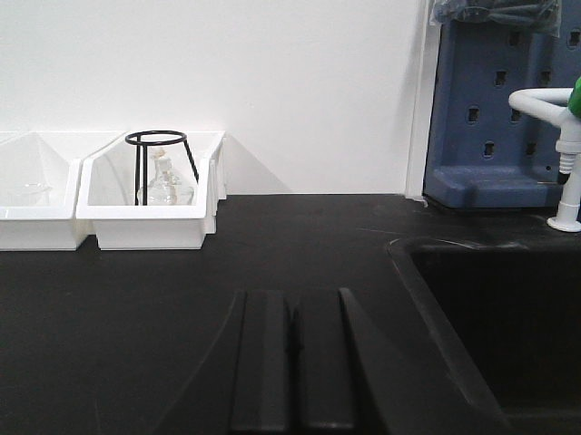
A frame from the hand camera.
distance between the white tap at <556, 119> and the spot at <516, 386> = 40.8 centimetres.
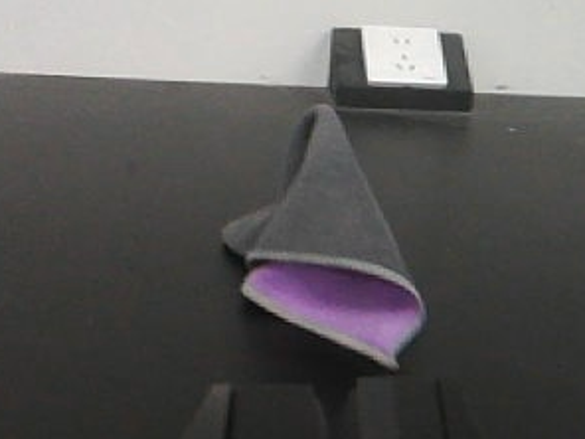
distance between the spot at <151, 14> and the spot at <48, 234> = 45.6 centimetres.
